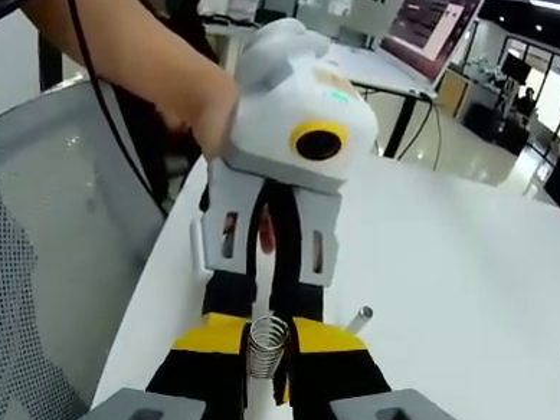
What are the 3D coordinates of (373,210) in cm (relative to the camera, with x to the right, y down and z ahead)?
(14.0, 0.2, 44.4)

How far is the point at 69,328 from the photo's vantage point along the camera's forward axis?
0.190 metres

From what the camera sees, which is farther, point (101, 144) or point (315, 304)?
point (101, 144)

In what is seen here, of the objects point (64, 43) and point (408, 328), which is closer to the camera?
point (64, 43)

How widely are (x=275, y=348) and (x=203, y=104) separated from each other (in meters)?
0.173

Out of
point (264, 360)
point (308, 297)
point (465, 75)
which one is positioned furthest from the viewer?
point (465, 75)

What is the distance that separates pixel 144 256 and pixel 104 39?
0.218m

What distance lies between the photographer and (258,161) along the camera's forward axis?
0.525ft

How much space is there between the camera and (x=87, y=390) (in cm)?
18.3

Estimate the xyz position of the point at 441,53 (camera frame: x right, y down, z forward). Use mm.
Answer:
(342, -315, 511)

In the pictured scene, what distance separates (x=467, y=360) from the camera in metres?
0.259

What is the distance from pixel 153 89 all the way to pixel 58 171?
0.104 m

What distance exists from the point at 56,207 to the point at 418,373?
0.353 m

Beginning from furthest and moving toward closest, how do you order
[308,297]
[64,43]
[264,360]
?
[64,43]
[308,297]
[264,360]

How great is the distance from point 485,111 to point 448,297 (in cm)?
499.2

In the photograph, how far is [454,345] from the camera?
0.896 ft

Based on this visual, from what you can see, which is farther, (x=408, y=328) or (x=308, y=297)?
(x=408, y=328)

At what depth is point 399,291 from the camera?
1.072 feet

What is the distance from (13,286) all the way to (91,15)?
220 mm

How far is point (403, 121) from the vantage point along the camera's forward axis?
31.30 inches

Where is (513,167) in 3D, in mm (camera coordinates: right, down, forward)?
(3430, -544, 3482)

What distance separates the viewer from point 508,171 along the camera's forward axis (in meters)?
3.264

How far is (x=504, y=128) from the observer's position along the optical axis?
382.6 centimetres
